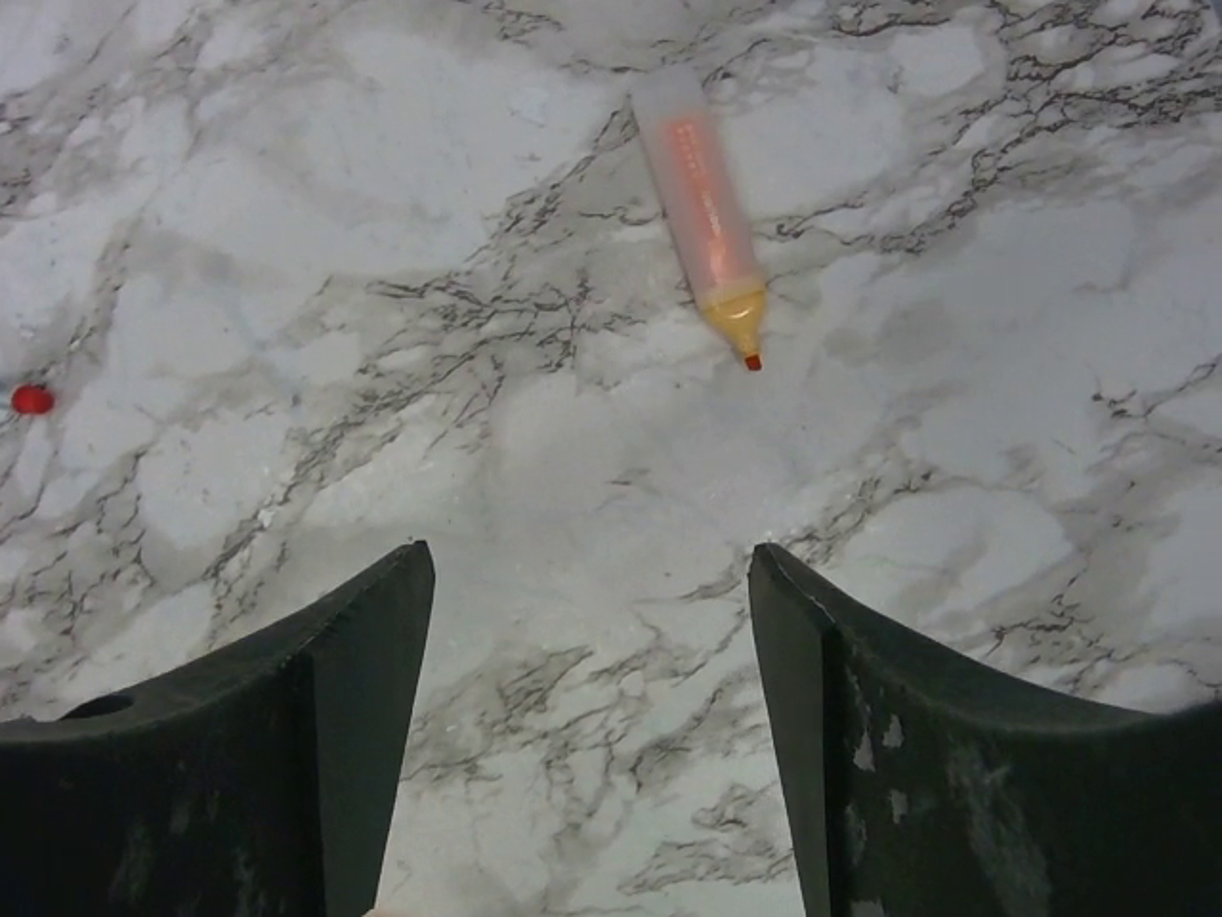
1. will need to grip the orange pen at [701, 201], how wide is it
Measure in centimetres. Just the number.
2.5
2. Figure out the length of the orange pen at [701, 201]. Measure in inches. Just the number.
4.2
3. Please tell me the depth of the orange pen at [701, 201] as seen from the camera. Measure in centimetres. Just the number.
25.3
